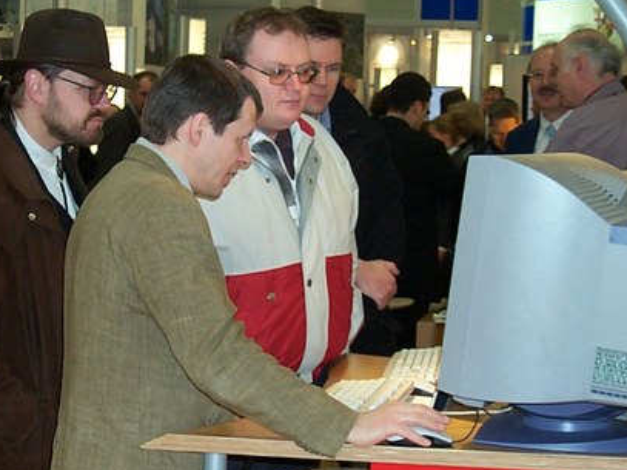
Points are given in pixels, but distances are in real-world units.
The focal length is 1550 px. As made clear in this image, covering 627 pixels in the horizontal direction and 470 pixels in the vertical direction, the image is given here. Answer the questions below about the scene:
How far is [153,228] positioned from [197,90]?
282 mm

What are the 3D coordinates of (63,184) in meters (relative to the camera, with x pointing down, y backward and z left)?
(-0.11, -3.40, 0.55)

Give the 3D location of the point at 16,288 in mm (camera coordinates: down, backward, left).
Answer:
(112, -3200, 618)

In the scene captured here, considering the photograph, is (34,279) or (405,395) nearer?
(405,395)

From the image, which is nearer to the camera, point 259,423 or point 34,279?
point 259,423

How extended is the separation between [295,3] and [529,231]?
17.4 metres

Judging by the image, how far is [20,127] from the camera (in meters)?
3.31

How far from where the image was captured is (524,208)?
2.35 m

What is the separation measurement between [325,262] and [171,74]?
2.62 feet

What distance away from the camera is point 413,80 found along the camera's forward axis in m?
6.94

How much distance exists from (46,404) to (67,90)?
2.20 ft

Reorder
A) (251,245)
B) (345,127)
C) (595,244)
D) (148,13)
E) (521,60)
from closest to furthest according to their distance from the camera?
1. (595,244)
2. (251,245)
3. (345,127)
4. (148,13)
5. (521,60)

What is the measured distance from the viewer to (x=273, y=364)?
2439 mm

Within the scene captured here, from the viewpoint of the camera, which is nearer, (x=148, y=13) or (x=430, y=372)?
(x=430, y=372)

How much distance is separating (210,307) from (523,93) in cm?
1512

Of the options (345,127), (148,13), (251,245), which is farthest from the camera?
(148,13)

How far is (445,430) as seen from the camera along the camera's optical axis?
246 centimetres

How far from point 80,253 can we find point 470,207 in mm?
635

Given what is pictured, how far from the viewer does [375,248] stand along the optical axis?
14.8 feet

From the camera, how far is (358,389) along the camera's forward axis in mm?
2791

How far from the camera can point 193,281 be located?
94.8 inches

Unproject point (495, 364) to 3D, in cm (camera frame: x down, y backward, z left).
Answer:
(19, -235, -27)

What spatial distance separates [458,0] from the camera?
23.1 m
